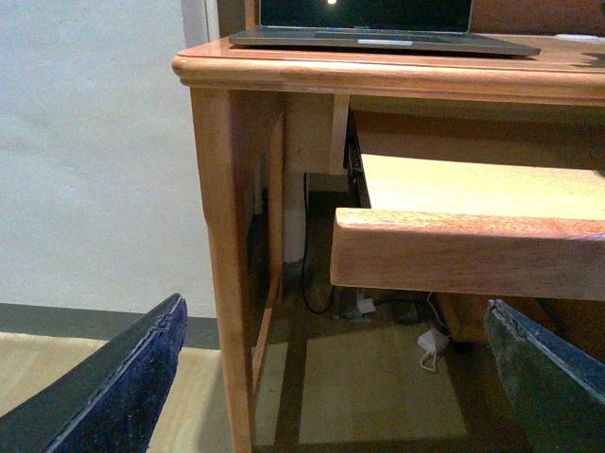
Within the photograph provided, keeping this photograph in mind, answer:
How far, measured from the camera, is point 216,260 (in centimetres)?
44.5

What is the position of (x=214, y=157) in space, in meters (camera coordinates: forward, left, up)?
(0.374, 0.087, 0.074)

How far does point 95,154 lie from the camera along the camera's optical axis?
686 millimetres

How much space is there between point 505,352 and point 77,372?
3.69 inches

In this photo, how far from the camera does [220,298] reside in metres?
0.48

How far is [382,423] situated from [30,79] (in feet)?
3.07

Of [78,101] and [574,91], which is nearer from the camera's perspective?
[574,91]

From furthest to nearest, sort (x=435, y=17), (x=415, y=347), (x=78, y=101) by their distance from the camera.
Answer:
(x=415, y=347), (x=78, y=101), (x=435, y=17)

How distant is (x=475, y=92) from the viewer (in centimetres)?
30.9

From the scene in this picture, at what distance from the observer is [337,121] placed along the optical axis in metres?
0.35

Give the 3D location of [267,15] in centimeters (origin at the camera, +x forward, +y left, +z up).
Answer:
(53.2, 5.0, 30.8)

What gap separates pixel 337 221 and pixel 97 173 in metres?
0.65

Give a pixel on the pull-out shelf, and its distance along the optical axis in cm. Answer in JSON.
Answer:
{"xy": [473, 256], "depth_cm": 21.1}

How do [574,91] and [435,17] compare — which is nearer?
[574,91]

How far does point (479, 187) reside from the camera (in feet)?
0.98

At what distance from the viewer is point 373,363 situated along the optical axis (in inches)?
36.94

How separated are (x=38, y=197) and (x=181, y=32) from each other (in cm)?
44.4

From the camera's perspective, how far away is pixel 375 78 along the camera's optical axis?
0.31 m
